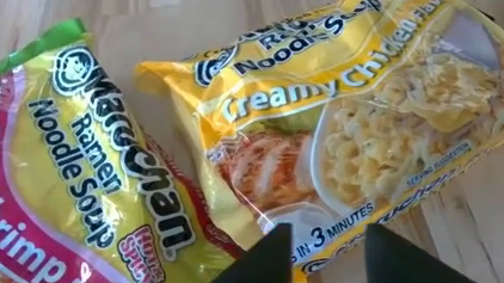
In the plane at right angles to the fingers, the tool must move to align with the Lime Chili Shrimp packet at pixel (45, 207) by 3.6 inches left and 0.2 inches up.
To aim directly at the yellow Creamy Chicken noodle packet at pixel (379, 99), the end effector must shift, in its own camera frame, up.
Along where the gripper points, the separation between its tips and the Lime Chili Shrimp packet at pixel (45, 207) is 0.6 inches.
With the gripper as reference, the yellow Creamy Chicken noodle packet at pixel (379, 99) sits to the right.
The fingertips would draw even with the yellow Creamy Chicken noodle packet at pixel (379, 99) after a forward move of 1.5 inches.
